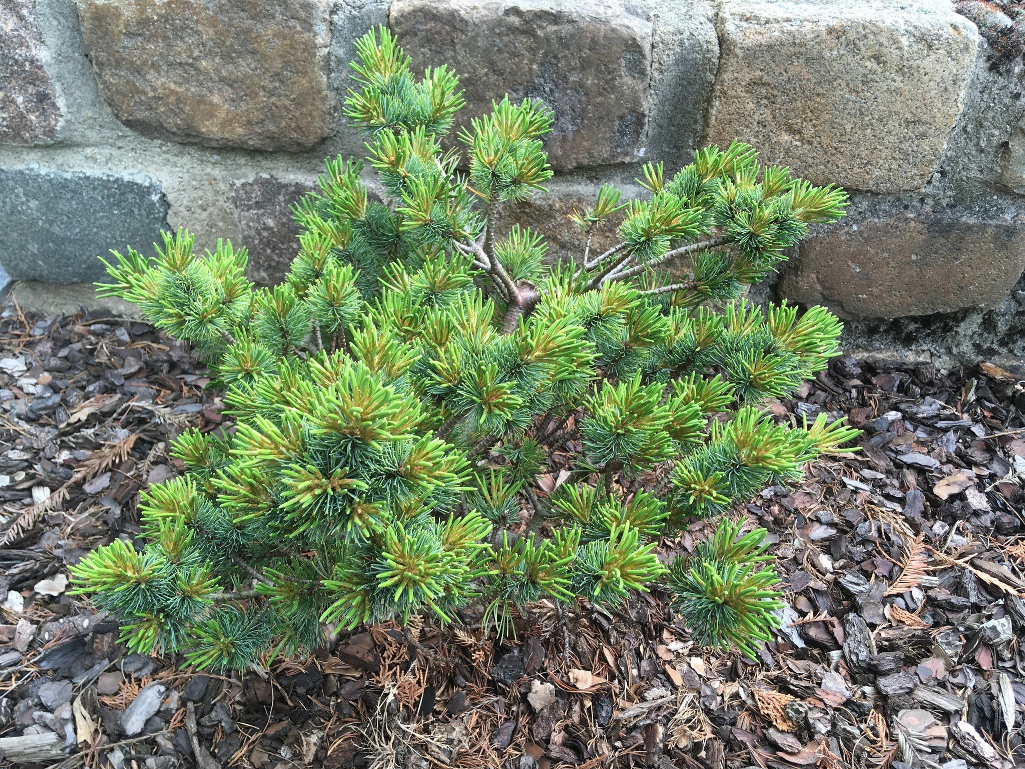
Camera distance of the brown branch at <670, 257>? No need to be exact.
83 cm

